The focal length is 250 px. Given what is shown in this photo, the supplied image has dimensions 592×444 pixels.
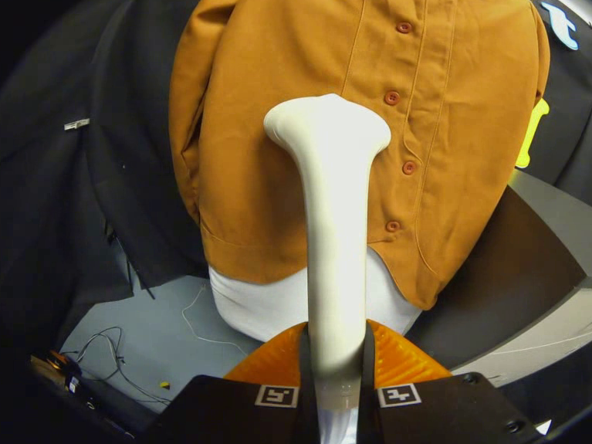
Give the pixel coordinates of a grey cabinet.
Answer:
(573, 275)

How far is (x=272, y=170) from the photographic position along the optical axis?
260 mm

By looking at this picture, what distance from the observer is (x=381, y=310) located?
0.327 meters

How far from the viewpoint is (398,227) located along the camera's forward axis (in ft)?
0.884

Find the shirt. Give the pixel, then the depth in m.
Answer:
(318, 66), 0.202 m

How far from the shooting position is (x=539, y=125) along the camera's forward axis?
477 millimetres

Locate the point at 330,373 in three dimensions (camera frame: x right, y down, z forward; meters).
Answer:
(0.013, 0.086, 0.104)

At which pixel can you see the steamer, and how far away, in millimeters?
(334, 236), 120 millimeters

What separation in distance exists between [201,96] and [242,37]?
0.286 ft

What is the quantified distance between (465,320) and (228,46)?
462 millimetres

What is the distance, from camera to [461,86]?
18.0 centimetres

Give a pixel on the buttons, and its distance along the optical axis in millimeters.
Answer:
(391, 97), 205 millimeters

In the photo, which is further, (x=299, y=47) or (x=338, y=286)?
(x=299, y=47)

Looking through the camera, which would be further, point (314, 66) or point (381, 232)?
point (381, 232)

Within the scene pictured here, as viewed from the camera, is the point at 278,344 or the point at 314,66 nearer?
the point at 278,344

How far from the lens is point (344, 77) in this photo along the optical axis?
20.5cm

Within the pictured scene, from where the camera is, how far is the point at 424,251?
273 millimetres

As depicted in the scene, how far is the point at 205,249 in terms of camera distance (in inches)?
12.71

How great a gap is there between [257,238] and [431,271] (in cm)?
22.0

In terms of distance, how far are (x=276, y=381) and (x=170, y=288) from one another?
142.4 centimetres

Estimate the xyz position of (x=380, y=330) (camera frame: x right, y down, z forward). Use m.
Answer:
(0.042, 0.066, 0.117)
